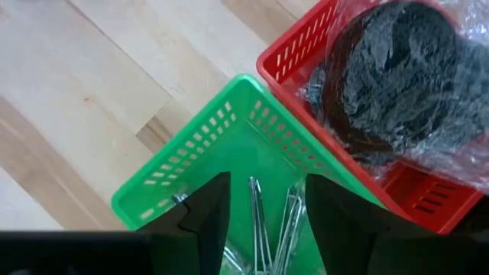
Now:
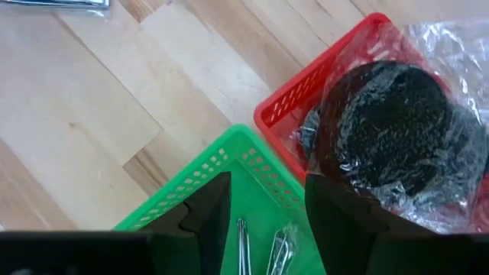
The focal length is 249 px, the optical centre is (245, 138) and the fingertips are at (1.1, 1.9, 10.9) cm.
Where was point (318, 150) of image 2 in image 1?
[325, 104]
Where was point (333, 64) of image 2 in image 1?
[334, 12]
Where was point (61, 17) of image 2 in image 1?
out of view
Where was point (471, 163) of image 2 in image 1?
[486, 92]
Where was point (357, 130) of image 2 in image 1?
[363, 75]
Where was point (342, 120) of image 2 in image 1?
[347, 68]
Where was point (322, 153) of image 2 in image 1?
[329, 106]
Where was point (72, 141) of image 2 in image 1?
[87, 115]
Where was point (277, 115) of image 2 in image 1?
[283, 71]
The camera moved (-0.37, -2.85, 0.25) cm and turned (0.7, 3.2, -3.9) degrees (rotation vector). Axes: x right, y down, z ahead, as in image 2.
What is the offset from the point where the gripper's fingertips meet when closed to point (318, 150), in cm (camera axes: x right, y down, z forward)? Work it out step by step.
Match in image 1: (325, 104)
Lens distortion: small
Without the rotation = (325, 104) rotated by (-0.7, -3.2, 3.9) degrees = (312, 113)
Shift in y = 113 - 150 = -37 px
Pixels from centre = 113 - 138 = -25 px
Depth = (focal length * move down - pixels from centre * move ahead) / shift = (249 * (-2.85) - (-25) * 0.25) / (-37) = (-709.65 - (-6.25)) / (-37) = -703.4 / (-37) = 19.0 cm
Right of the camera = (x - centre x) * depth / focal length = (318 - 245) * 19.0 / 249 = 5.6 cm
Down from the camera = (y - centre y) * depth / focal length = (150 - 138) * 19.0 / 249 = 0.9 cm
Offset = (right, down, depth) - fingertips = (5.6, 0.9, 19.0) - (1.1, 1.9, 10.9) = (4.5, -1.0, 8.1) cm
If I closed now, would that point be between the fingertips? no
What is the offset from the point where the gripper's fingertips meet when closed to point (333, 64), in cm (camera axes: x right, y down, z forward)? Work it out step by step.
Match in image 1: (334, 12)
Lens distortion: small
Without the rotation = (334, 12) rotated by (-0.7, -3.2, 3.9) degrees = (326, 24)
Shift in y = 24 - 64 = -40 px
Pixels from centre = 24 - 138 = -114 px
Depth = (focal length * move down - pixels from centre * move ahead) / shift = (249 * (-2.85) - (-114) * 0.25) / (-40) = (-709.65 - (-28.5)) / (-40) = -681.15 / (-40) = 17.0 cm
Right of the camera = (x - centre x) * depth / focal length = (333 - 245) * 17.0 / 249 = 6.0 cm
Down from the camera = (y - centre y) * depth / focal length = (64 - 138) * 17.0 / 249 = -5.1 cm
Offset = (right, down, depth) - fingertips = (6.0, -5.1, 17.0) - (1.1, 1.9, 10.9) = (4.9, -7.0, 6.1) cm
If I closed now, would that point be between the fingertips? no
